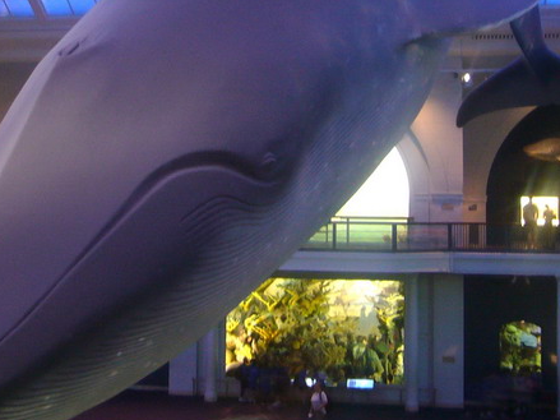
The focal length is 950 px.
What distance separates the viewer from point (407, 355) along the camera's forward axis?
26.1 m

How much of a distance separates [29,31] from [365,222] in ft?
40.6

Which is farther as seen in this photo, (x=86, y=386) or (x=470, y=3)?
(x=470, y=3)

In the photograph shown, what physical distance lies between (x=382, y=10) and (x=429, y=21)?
10.9 inches

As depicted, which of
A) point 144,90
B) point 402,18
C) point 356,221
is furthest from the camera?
point 356,221

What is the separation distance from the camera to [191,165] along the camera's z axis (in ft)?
7.39

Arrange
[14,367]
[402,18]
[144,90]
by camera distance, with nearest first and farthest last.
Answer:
[14,367] < [144,90] < [402,18]

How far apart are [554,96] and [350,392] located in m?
20.5

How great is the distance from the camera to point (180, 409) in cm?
2493

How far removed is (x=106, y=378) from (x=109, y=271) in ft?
1.22

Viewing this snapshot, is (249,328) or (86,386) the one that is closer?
(86,386)

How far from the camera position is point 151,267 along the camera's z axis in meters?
2.14

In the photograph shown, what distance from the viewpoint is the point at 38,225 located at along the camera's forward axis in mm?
2119

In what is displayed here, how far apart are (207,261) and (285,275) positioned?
79.4 ft

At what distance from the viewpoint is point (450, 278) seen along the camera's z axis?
87.5ft

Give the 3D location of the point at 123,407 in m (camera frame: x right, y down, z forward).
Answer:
(-4.04, 5.03, 24.85)

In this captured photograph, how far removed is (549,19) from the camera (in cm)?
2753

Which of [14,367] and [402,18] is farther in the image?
[402,18]

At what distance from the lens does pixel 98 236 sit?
211cm

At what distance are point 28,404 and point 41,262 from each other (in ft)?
1.04

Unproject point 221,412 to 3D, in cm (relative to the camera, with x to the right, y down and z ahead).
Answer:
(-151, 504, 2465)

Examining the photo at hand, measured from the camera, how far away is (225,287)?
256 centimetres

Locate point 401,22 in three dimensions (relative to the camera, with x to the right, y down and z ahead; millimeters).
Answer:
(413, -642, 3275)
